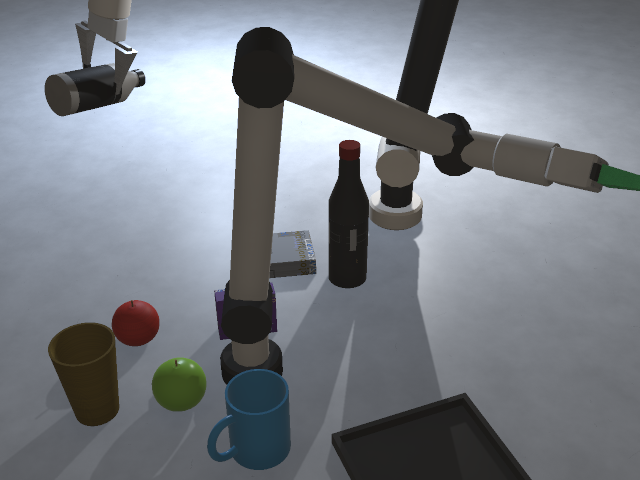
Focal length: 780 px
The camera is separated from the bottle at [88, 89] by 1235 mm.
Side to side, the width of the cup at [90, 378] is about 66 mm.
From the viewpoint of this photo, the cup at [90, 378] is 912 mm away.
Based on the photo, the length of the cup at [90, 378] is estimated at 128 mm.
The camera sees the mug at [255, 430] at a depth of 871 mm.
